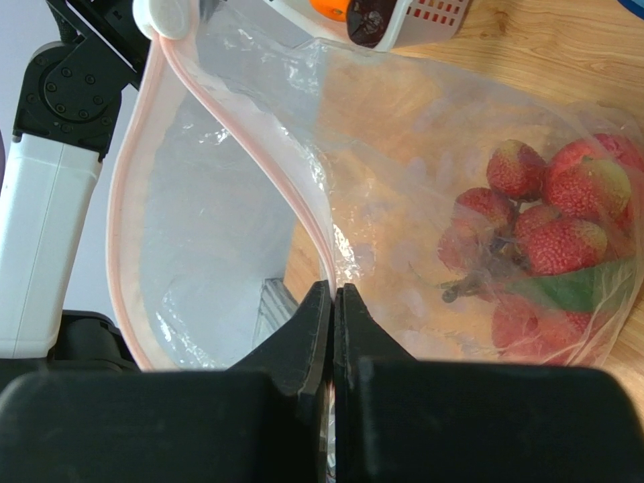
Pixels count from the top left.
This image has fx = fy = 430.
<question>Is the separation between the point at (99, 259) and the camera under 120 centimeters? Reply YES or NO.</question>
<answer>YES</answer>
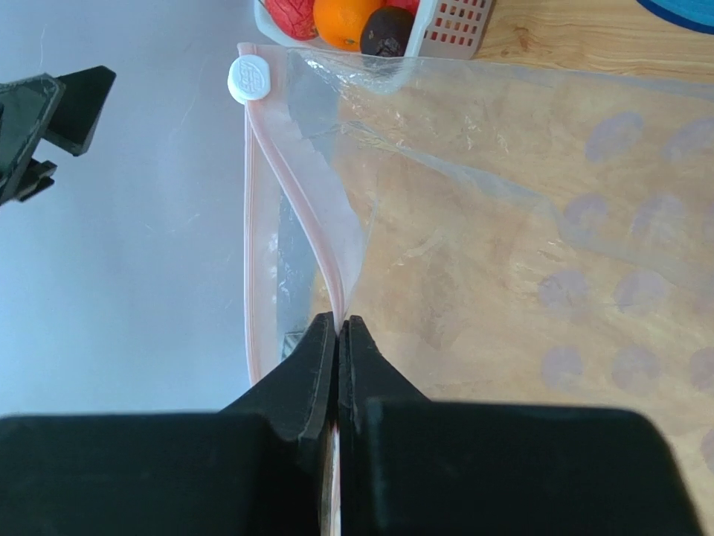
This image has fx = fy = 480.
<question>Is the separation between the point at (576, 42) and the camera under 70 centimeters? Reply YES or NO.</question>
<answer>YES</answer>
